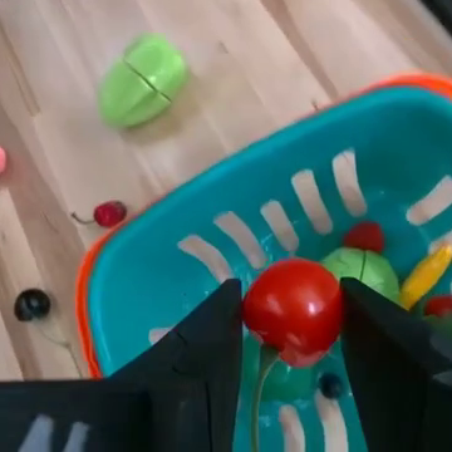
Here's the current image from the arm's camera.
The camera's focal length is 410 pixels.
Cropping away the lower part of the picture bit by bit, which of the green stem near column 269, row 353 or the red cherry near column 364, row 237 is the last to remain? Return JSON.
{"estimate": "the red cherry"}
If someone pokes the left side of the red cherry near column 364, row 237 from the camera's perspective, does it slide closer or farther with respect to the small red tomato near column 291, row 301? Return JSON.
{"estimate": "farther"}
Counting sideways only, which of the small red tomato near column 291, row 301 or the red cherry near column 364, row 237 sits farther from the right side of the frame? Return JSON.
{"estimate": "the small red tomato"}
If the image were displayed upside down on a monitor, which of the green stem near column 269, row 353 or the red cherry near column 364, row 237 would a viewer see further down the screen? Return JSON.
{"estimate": "the red cherry"}
